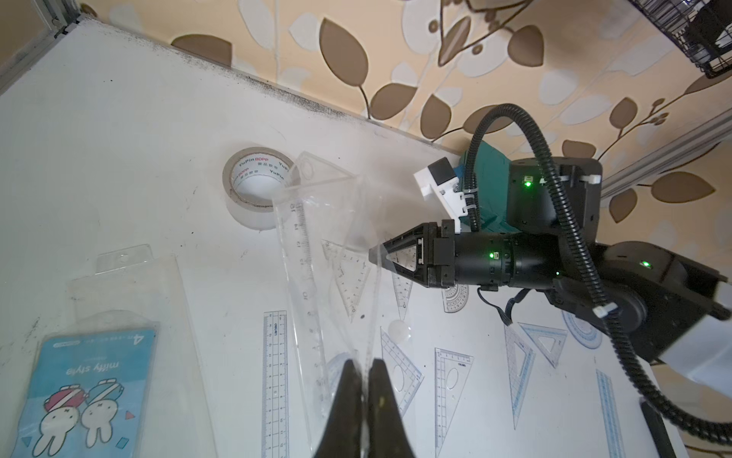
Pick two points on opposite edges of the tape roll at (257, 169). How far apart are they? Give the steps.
Actual size ≈ 10.2 cm
Opposite edges: (241, 223), (263, 147)
Size in pixels = √((263 - 241)² + (223 - 147)²) = 79 px
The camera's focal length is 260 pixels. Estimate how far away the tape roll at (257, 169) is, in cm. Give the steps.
Depth = focal length · actual size / size in pixels = 260 · 10.2 / 79 = 33.6 cm
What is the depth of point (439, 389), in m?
0.344
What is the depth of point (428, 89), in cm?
50.6
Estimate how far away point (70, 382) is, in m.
0.227
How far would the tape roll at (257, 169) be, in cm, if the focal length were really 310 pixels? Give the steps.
Depth = focal length · actual size / size in pixels = 310 · 10.2 / 79 = 40.0 cm
